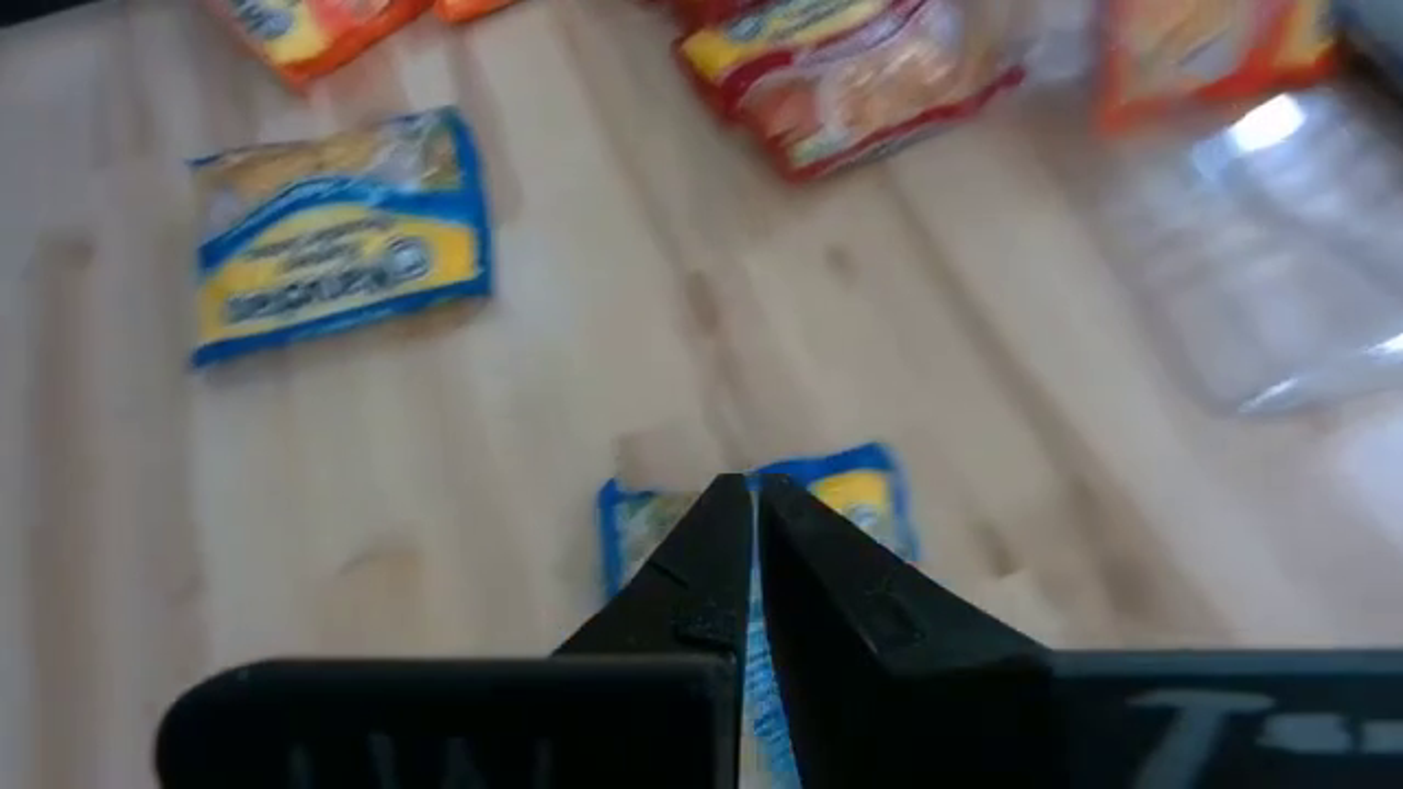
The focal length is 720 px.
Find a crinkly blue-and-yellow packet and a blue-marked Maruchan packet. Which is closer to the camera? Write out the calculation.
Crinkly blue-and-yellow packet: pixel (347, 231), depth ≈ 32.1 cm
Blue-marked Maruchan packet: pixel (856, 481), depth ≈ 27.6 cm
Compare the depths: 27.6 < 32.1
Closer: blue-marked Maruchan packet
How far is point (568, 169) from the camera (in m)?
0.366
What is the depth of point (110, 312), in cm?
35.2
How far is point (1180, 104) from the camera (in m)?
0.343
